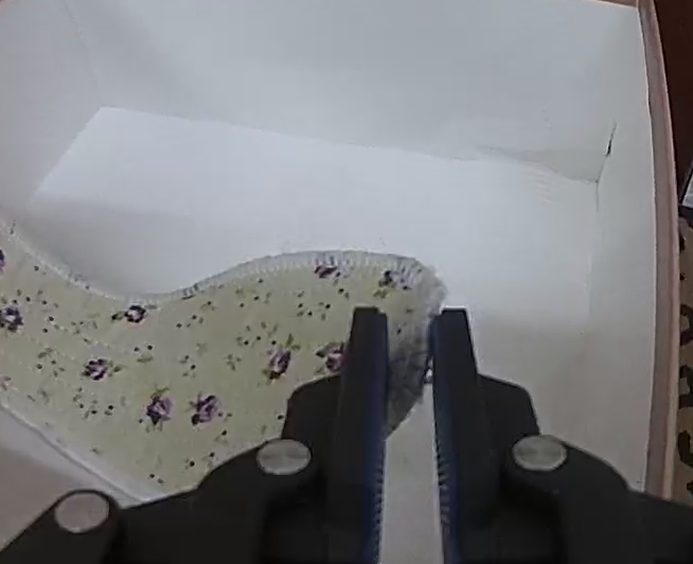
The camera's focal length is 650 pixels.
Now determine: pixel <249, 155> or pixel <122, 543>, which is farther from the camera? Tell me briefly.
Pixel <249, 155> is further.

Which has the larger distance to the camera, pixel <685, 11> or pixel <229, 12>? Tell me briefly.
The more distant is pixel <229, 12>.

Measure the straight-line distance from pixel <486, 233> to pixel <187, 39>. Tell me briefly.
Around 171 millimetres.

I need to know which of pixel <187, 39> and pixel <604, 535> is farther from the camera. Tell me briefly.
pixel <187, 39>

depth from camera for pixel <486, 233>
Tell me briefly.
Looks like 290 millimetres.

